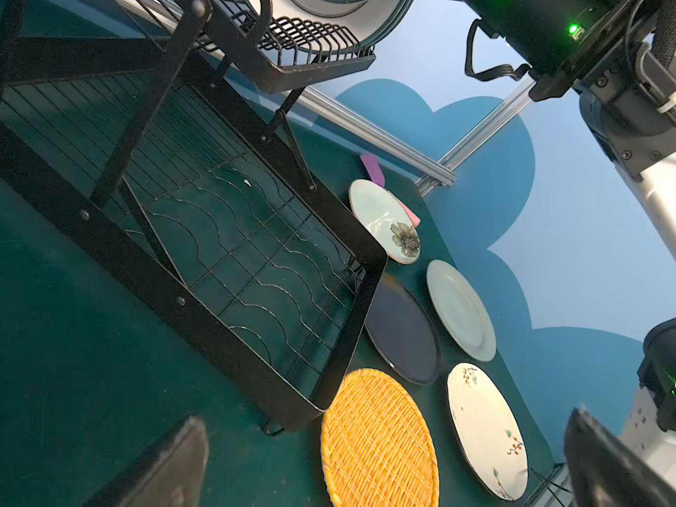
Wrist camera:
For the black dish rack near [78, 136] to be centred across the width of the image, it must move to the right.
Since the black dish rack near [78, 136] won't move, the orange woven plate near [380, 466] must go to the left in the image to meet it.
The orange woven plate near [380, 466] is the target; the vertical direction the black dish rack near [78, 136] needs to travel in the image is down.
